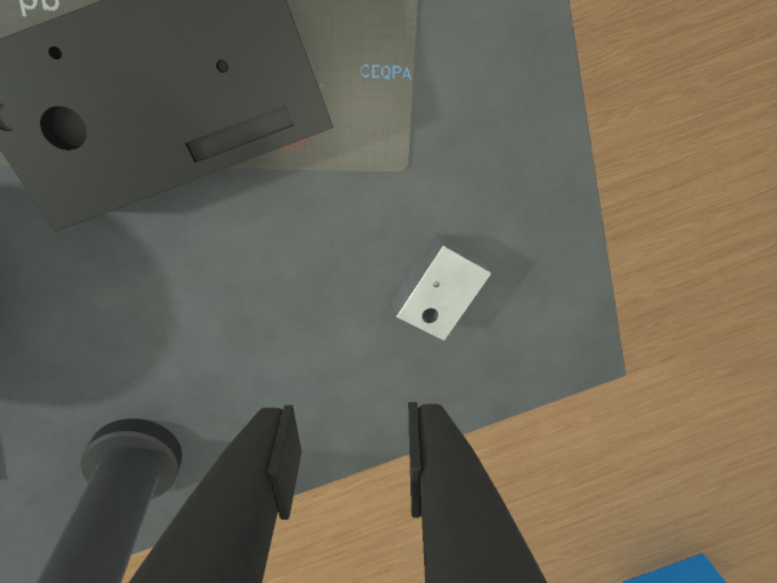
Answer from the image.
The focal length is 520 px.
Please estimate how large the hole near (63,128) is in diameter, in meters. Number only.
0.03
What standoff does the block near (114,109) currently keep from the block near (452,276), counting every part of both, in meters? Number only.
0.14
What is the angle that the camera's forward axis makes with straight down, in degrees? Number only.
25
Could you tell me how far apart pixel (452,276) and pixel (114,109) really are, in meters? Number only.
0.29
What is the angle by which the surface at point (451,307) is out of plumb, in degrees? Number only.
90
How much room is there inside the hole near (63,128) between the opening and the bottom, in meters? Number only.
0.02
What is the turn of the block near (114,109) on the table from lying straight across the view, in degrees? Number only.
19
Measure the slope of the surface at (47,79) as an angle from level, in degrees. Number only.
0
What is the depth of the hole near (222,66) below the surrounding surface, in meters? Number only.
0.01
